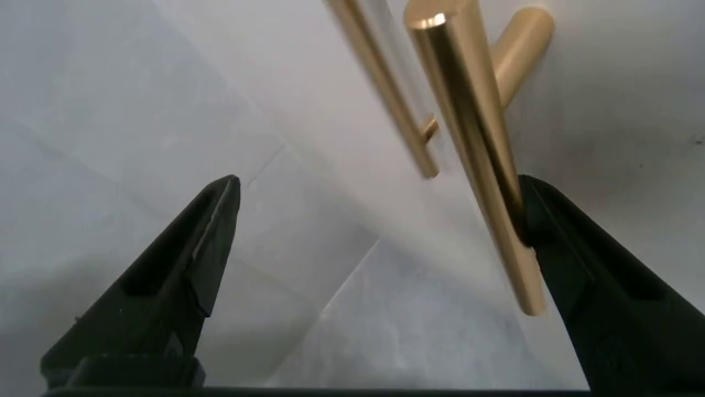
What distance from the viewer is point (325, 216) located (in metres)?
0.745

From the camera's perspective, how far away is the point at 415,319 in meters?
0.769

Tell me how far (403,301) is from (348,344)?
6.33 inches

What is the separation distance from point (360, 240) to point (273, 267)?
218 mm

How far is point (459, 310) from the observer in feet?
2.395

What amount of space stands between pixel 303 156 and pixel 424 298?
40.0 centimetres

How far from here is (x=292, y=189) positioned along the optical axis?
2.177 ft

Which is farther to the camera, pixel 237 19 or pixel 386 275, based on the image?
pixel 386 275

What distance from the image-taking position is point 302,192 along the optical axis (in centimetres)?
68.1

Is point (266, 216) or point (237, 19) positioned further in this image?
point (266, 216)

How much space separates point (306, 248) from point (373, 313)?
22.4cm

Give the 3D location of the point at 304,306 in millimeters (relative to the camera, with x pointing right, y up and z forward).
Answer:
(-107, -248, 824)

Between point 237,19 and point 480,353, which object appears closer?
point 237,19

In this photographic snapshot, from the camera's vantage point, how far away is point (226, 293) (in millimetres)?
676

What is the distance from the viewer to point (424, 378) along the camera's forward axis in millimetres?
707

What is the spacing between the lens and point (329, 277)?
2.740 feet

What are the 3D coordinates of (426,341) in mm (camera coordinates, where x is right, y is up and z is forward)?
(153, -294, 737)

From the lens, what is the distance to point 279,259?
723mm

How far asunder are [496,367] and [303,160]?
51.2 cm

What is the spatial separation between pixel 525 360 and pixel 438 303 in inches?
7.32

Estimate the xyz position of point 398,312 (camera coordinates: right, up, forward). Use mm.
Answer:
(102, -254, 795)
